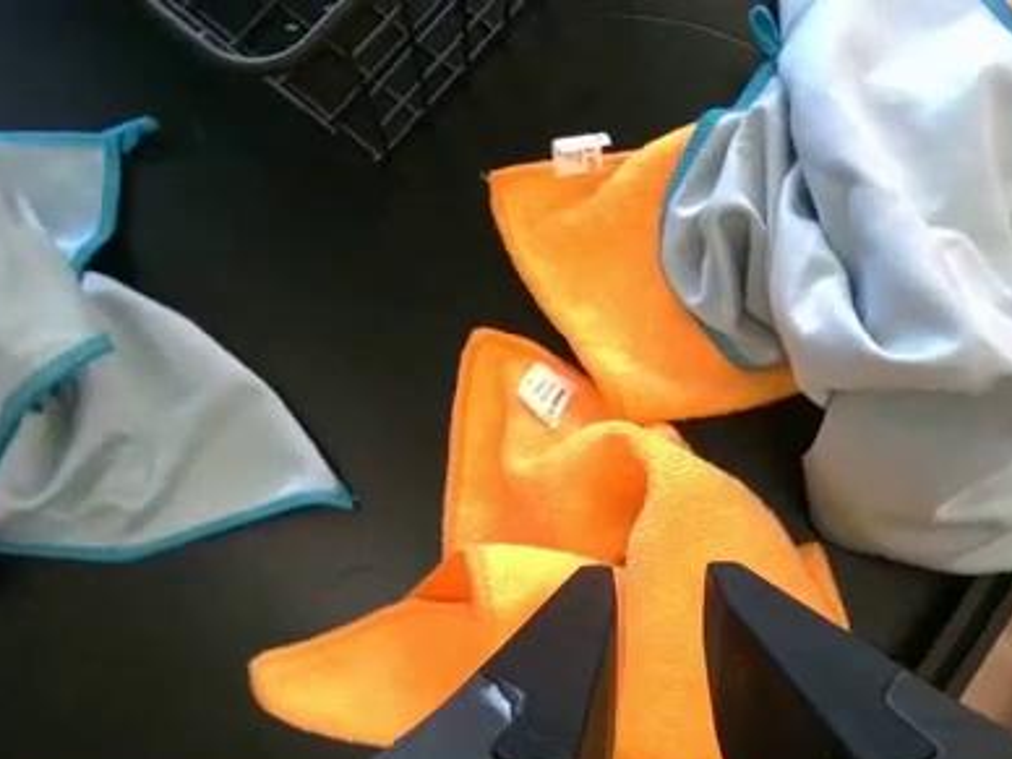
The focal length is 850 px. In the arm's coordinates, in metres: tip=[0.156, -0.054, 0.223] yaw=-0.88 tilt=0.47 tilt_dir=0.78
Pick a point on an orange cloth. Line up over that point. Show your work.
Orange cloth: pixel (629, 522)
Going straight down, the gripper lands at: (658, 579)
Gap right in the picture ≈ -0.010 m
Gap up in the picture ≈ 0.019 m
Picture right, in the arm's axes = (cos(yaw), sin(yaw)) = (cos(-0.88), sin(-0.88)) = (0.637, -0.771)
Picture up, in the arm's axes = (-sin(yaw), cos(yaw)) = (0.771, 0.637)
Move = gap right × picture right + gap up × picture up = -0.010 × (0.637, -0.771) + 0.019 × (0.771, 0.637) = (0.008, 0.020) m
New position = tip + move = (0.156, -0.054) + (0.008, 0.020) = (0.164, -0.034) m
Distance to move = √(0.008² + 0.020²) = 0.022 m
Already lined up (within 0.02 m)? 0.022 ≥ 0.02, so no
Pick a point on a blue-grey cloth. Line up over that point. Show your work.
Blue-grey cloth: pixel (914, 236)
Going straight down, the gripper lands at: (658, 579)
Gap right in the picture ≈ 0.081 m
Gap up in the picture ≈ 0.107 m
Picture right, in the arm's axes = (cos(yaw), sin(yaw)) = (cos(-0.88), sin(-0.88)) = (0.637, -0.771)
Picture up, in the arm's axes = (-sin(yaw), cos(yaw)) = (0.771, 0.637)
Move = gap right × picture right + gap up × picture up = 0.081 × (0.637, -0.771) + 0.107 × (0.771, 0.637) = (0.134, 0.006) m
New position = tip + move = (0.156, -0.054) + (0.134, 0.006) = (0.290, -0.048) m
Distance to move = √(0.134² + 0.006²) = 0.134 m
Already lined up (within 0.02 m)? 0.134 ≥ 0.02, so no
